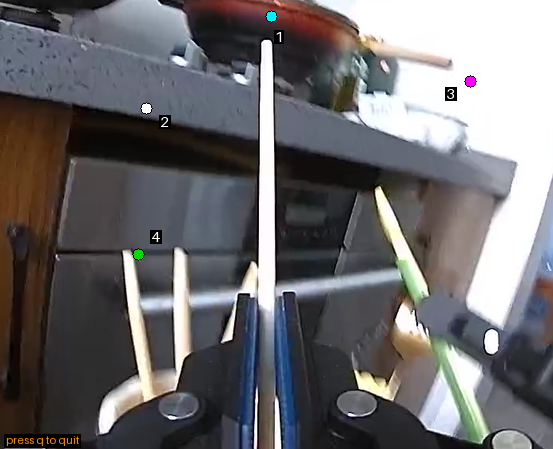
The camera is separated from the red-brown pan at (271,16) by 70 cm.
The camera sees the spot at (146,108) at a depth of 34 cm.
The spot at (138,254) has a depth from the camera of 41 cm.
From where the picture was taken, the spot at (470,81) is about 115 cm away.
